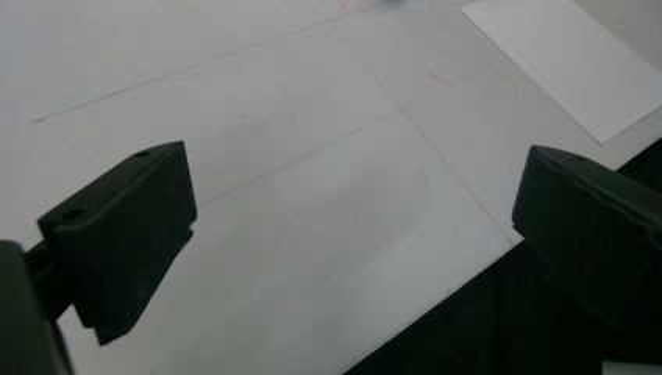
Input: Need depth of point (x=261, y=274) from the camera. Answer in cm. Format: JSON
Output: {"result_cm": 16.7}
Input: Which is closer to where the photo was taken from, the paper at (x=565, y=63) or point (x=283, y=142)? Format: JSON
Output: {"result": "point (x=283, y=142)"}
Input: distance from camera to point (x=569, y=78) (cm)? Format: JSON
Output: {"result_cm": 25.5}
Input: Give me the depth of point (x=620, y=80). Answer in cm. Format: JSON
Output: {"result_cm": 26.1}
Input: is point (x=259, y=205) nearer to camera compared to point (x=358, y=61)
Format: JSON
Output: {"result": true}
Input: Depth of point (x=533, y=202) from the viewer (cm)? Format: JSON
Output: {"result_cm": 8.4}
